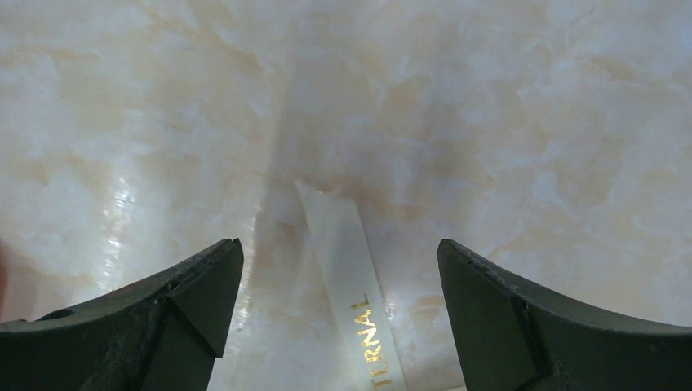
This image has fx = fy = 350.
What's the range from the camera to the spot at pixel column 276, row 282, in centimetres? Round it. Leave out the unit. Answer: 17
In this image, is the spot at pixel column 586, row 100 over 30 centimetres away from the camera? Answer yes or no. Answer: No.
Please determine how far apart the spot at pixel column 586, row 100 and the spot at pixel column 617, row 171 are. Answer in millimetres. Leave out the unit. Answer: 37
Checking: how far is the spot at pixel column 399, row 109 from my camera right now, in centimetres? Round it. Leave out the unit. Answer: 17
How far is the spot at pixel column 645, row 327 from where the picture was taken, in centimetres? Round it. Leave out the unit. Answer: 6
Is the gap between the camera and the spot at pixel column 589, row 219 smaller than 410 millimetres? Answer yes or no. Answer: Yes.
